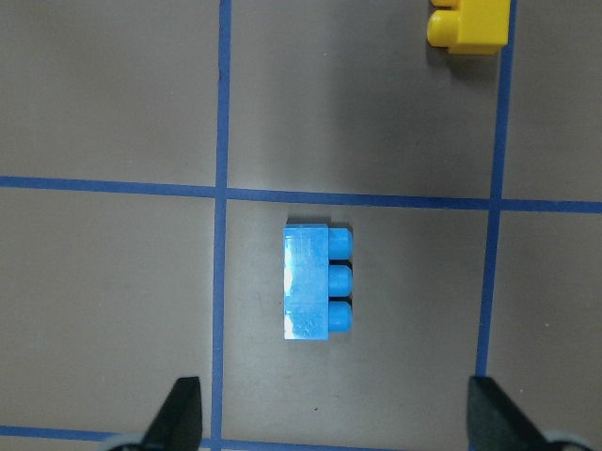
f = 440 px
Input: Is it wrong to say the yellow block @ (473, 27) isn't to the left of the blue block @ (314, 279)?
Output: No.
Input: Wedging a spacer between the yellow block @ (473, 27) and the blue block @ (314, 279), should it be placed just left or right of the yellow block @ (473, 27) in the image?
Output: Left.
